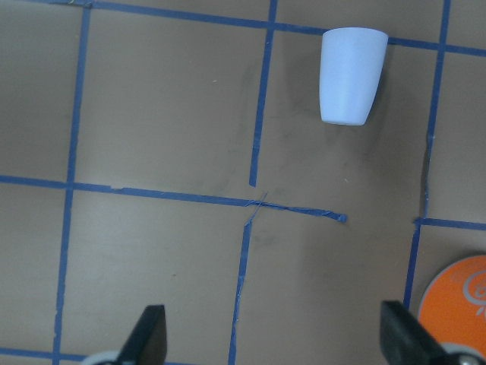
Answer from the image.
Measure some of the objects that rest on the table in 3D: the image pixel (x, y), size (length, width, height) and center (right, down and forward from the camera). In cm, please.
- light blue cup: [352, 58]; [10.9, 7.2, 7.2]; [12.9, -12.7, 44.7] cm

